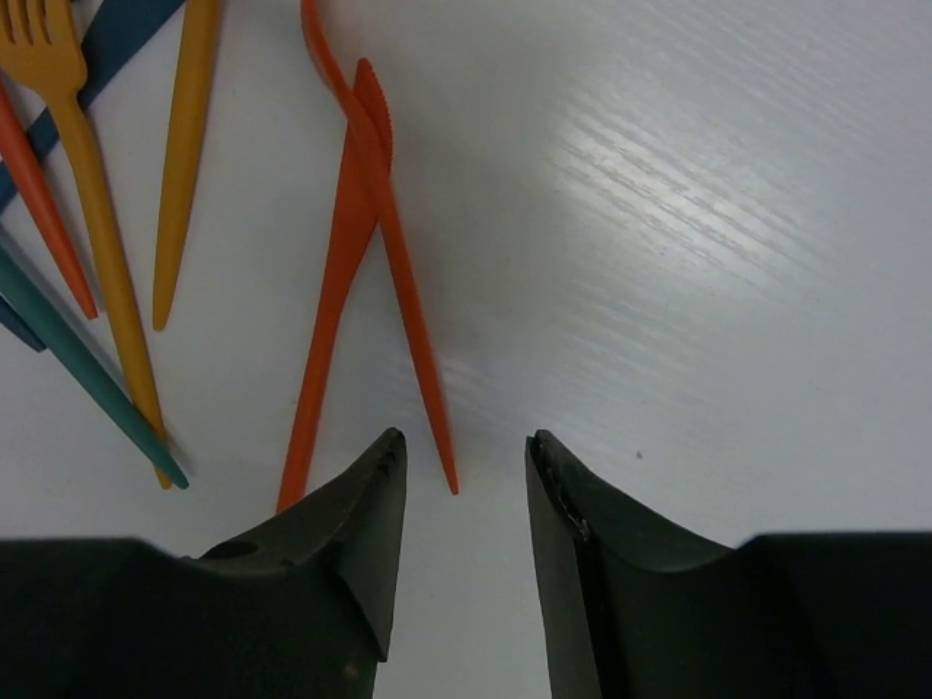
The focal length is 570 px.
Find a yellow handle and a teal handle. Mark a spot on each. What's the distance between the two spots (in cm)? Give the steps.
Yellow handle: pixel (73, 124), depth: about 15.7 cm
Teal handle: pixel (21, 291), depth: about 17.8 cm
Offset in the image plane: about 5.4 cm
Depth offset = 17.8 - 15.7 = 2.1 cm
Total distance = sqrt(offset in the image plane^2 + depth offset^2) = sqrt(5.4^2 + 2.1^2) = 5.8 cm
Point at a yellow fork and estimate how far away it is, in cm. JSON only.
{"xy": [40, 50], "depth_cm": 14.6}
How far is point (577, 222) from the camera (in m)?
0.165
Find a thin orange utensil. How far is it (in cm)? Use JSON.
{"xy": [26, 174], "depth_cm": 16.4}
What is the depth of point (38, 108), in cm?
16.2
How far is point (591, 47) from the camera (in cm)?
14.8
